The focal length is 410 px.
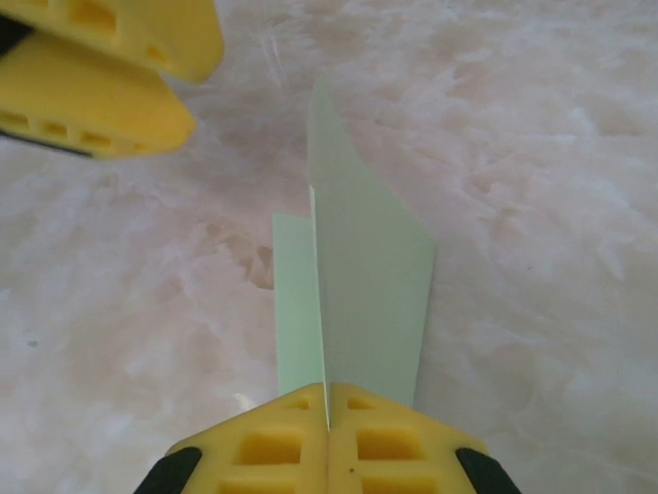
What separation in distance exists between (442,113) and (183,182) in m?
0.16

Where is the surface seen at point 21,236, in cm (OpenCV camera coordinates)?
(-18.4, -0.9, 23.9)

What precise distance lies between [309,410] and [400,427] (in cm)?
1.8

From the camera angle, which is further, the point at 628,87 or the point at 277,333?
the point at 628,87

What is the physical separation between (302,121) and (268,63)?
8.4cm

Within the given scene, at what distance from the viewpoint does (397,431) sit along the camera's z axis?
0.07 m

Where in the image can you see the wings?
(365, 268)

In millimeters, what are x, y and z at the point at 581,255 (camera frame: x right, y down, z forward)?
(113, 2, 179)

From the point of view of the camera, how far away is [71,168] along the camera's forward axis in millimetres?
271

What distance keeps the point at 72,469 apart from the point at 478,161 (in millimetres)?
236

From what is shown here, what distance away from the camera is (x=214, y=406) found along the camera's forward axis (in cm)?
16.3

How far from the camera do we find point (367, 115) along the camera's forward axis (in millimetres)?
258

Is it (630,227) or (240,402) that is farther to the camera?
(630,227)

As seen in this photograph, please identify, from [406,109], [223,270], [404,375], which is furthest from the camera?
[406,109]

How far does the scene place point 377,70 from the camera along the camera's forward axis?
285 millimetres

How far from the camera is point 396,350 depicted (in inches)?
6.39

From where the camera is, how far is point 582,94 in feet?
0.79

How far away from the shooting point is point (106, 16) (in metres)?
0.08
